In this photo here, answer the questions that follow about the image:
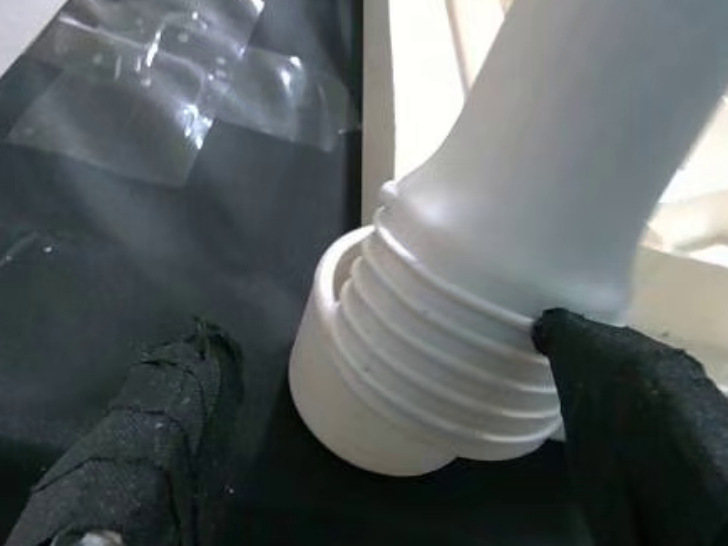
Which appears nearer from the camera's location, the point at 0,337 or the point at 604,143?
the point at 604,143

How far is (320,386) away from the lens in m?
0.14

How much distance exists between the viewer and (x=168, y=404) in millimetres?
73

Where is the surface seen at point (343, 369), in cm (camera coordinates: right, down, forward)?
(-0.4, 1.8, 12.8)

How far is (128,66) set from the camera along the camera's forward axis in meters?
0.22

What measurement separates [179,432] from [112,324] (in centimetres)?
9.2

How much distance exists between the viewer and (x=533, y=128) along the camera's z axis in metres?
0.10

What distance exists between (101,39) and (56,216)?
0.275 feet

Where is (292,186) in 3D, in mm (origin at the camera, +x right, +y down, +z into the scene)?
(-22, -26, 202)

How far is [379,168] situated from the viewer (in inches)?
8.31

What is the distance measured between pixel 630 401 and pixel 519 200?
0.133 feet

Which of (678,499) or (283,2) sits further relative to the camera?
(283,2)

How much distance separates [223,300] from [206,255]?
0.01m

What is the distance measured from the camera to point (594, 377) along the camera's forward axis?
0.287ft

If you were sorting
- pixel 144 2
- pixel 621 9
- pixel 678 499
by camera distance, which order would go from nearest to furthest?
pixel 678 499 < pixel 621 9 < pixel 144 2

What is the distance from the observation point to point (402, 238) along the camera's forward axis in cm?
11.8

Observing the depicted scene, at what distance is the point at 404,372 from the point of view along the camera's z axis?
11.8 cm

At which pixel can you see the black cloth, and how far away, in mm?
[5, 317], 144 mm
